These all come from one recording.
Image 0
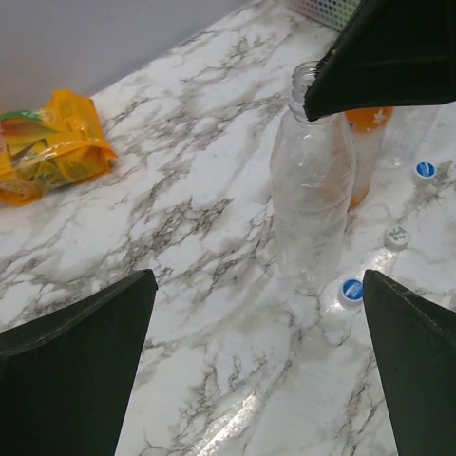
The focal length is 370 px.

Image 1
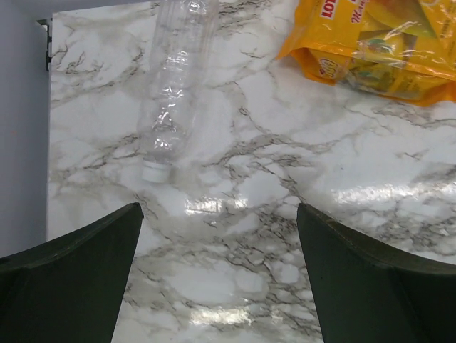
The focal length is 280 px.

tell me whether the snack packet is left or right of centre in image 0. Left
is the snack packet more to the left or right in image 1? Right
